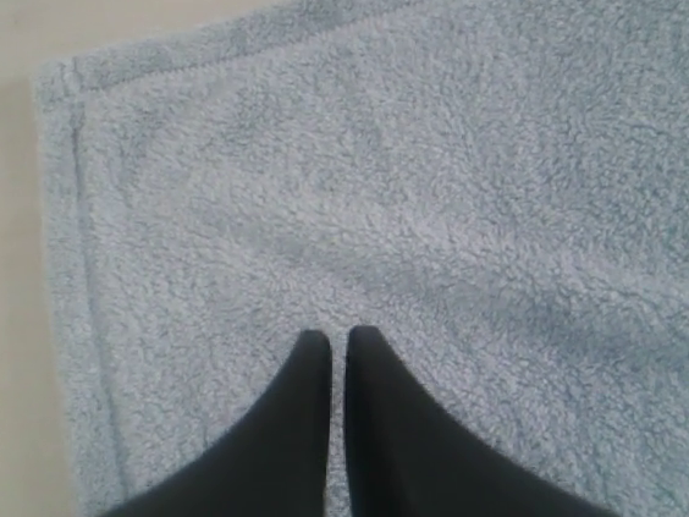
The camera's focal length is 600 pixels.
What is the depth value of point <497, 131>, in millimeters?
211
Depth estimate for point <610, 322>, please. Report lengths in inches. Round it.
8
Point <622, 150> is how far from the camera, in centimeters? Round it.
20
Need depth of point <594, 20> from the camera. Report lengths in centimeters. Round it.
21
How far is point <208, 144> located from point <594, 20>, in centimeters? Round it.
15
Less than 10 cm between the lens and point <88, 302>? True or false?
false
